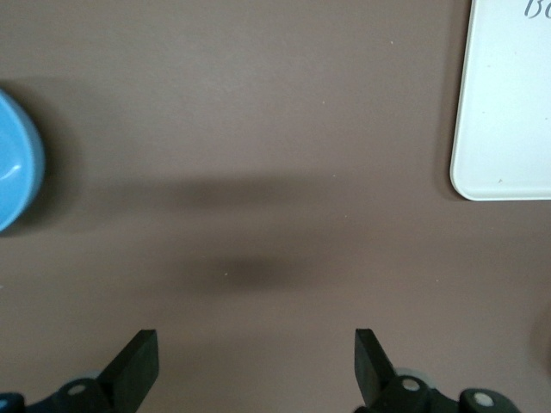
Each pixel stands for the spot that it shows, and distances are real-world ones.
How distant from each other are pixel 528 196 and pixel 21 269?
1.714 ft

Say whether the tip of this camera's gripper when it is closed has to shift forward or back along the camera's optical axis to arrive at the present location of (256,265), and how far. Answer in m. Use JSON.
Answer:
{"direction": "forward", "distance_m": 0.175}

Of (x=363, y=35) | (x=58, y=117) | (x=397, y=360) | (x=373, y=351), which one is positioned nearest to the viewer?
(x=373, y=351)

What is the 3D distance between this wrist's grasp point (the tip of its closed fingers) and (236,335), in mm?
206

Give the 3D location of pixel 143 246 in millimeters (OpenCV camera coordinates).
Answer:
(-129, 35, 317)

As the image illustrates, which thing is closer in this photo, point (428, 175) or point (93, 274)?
point (93, 274)

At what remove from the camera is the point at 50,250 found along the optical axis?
0.305 metres

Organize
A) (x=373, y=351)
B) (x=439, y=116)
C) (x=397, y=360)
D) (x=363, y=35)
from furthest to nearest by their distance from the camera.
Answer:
(x=397, y=360), (x=439, y=116), (x=363, y=35), (x=373, y=351)

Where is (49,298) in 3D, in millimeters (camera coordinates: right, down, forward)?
(-218, 85, 315)

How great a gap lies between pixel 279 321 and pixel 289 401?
0.348ft

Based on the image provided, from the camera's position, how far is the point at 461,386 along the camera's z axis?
419 mm

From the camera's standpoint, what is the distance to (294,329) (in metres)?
0.363

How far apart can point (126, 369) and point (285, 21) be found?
0.288 meters

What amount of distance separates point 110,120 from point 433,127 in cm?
30.5

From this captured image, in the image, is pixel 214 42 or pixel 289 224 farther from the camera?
pixel 289 224

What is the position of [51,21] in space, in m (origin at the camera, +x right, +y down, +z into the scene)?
(-0.181, -0.151, 0.264)

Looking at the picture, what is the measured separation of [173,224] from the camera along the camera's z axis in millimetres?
317

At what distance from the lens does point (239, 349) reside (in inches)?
14.12

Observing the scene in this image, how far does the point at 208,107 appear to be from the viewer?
0.298 m

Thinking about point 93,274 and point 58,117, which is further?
point 93,274

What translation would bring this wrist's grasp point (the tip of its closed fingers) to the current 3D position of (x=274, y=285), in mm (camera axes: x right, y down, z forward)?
(6, 16, 183)

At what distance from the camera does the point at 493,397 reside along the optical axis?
93 mm

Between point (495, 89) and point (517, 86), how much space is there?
0.081 ft

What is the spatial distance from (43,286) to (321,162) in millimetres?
289

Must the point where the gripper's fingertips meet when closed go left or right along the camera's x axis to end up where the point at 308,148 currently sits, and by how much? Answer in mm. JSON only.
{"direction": "right", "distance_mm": 39}

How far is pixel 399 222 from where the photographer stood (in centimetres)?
35.2

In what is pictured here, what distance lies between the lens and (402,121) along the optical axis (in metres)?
0.327
